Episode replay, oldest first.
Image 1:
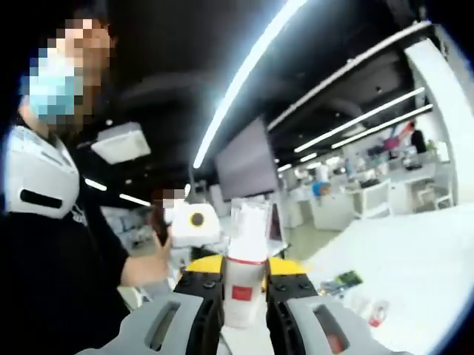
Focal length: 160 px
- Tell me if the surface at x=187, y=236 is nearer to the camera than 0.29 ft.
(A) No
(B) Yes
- (A)
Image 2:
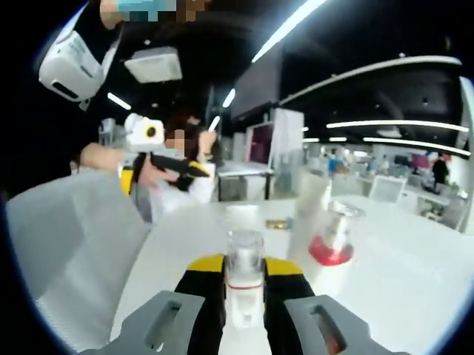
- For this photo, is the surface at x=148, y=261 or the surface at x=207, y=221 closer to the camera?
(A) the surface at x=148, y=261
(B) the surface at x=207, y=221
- (A)
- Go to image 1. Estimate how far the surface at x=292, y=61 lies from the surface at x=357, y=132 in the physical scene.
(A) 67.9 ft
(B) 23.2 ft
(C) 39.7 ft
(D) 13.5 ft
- (D)
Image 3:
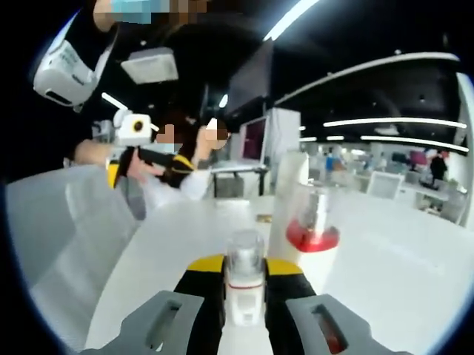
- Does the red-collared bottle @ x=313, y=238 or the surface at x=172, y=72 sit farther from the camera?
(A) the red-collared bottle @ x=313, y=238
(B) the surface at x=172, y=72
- (B)
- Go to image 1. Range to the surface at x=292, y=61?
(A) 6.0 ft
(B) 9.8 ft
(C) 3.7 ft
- (A)
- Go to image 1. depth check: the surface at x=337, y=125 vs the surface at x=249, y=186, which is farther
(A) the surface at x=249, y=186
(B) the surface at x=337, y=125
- (B)
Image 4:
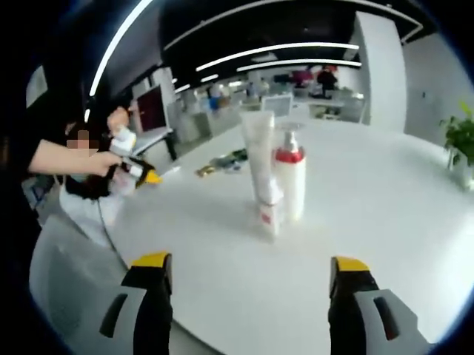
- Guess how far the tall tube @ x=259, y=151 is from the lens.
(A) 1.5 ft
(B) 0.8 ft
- (B)
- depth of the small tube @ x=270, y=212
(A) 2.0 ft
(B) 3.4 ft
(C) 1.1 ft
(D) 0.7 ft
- (D)
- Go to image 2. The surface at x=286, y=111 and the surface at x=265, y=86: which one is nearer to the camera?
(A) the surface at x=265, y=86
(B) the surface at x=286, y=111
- (A)
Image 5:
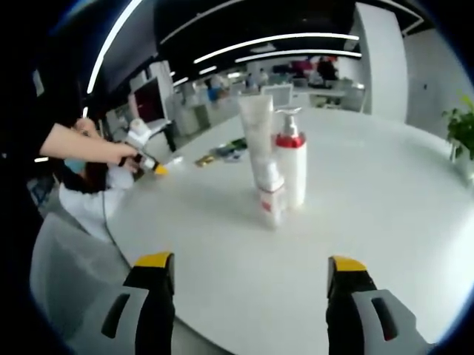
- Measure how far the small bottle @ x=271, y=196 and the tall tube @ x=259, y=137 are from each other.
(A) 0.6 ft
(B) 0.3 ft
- (B)
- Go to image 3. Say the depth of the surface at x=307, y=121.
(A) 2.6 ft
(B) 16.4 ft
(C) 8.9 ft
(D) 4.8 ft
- (B)
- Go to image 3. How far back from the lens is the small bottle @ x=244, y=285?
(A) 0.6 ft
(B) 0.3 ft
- (B)
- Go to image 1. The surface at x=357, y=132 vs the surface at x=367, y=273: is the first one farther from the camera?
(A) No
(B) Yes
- (B)
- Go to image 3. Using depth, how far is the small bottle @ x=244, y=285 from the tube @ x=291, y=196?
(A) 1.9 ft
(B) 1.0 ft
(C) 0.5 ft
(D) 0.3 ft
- (D)
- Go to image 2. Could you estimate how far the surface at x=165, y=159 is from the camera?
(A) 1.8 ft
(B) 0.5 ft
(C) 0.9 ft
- (C)
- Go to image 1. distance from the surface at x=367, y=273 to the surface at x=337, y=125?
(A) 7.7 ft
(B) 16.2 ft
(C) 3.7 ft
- (B)
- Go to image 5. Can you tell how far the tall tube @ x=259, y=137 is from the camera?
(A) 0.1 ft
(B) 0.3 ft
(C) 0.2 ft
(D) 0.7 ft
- (D)
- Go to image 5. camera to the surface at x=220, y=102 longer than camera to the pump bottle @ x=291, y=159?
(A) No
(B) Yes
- (B)
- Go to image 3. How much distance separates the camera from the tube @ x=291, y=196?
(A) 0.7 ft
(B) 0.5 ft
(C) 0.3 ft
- (B)
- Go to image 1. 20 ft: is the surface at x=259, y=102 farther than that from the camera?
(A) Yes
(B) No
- (B)
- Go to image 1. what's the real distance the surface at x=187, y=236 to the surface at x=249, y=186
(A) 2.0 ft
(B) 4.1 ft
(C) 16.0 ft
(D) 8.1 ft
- (A)
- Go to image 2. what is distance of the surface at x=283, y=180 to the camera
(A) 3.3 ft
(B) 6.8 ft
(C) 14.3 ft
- (C)
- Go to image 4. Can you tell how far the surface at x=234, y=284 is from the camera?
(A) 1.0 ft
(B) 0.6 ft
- (B)
